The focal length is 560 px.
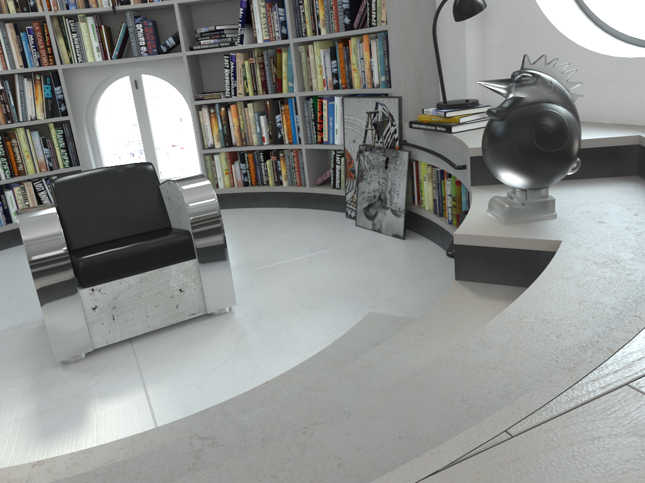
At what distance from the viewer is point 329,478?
2.86 feet

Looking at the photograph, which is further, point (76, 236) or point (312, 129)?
point (312, 129)

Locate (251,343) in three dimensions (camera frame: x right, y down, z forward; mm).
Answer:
(-308, 510, 2402)

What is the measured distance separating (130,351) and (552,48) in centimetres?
254

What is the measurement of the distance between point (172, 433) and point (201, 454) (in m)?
0.41

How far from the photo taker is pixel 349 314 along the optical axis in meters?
2.57

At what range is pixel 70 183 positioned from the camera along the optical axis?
2.76 metres

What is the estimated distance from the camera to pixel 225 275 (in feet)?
8.71

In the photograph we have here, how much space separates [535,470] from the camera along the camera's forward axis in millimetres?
611

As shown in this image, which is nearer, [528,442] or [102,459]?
[528,442]

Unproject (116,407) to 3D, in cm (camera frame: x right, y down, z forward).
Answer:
(-75, 67, 204)

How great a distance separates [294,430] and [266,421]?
3.1 inches

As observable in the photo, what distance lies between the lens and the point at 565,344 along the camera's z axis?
1166 millimetres

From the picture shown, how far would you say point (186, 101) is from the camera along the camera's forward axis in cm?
490

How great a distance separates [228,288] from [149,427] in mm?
871

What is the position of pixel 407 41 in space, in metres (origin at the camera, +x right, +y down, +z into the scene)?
(0.52, -1.12, 3.41)

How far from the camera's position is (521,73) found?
6.06 ft

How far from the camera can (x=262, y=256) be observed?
136 inches

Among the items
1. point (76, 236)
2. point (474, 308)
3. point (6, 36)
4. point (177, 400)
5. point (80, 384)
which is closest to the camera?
point (474, 308)

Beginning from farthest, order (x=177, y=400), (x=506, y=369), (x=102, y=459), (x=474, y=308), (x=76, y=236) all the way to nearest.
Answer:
(x=76, y=236) → (x=177, y=400) → (x=474, y=308) → (x=102, y=459) → (x=506, y=369)

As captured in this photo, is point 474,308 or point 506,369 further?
point 474,308

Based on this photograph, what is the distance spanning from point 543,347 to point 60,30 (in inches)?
168

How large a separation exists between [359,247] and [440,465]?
2.80 meters
